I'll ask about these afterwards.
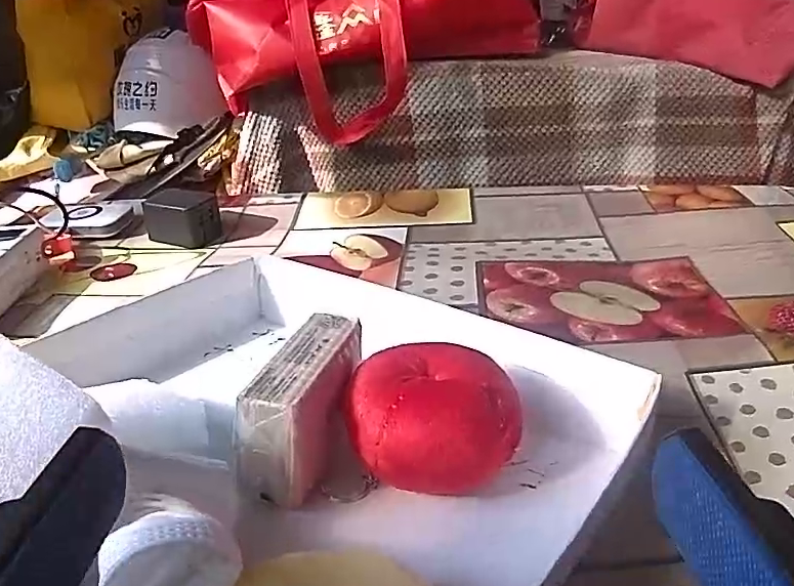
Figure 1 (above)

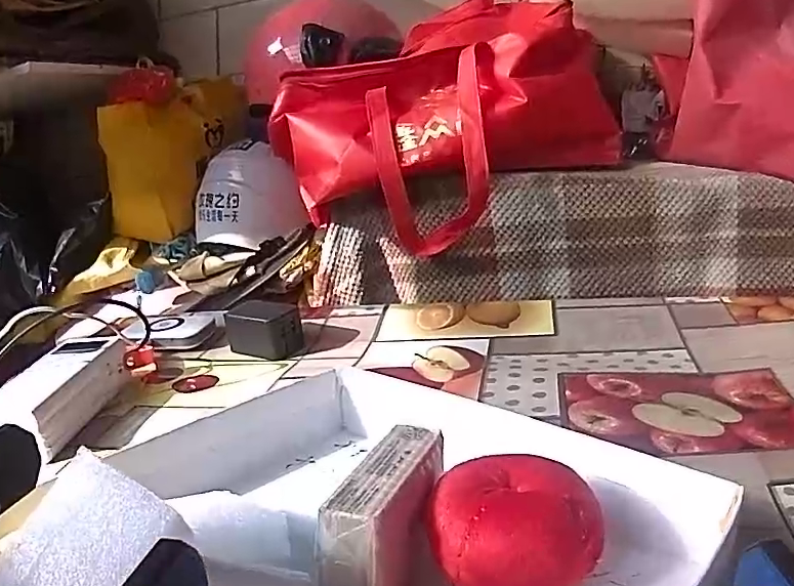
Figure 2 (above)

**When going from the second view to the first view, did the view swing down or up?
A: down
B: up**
A

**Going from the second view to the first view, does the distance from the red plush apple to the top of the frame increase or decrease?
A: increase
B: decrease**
B

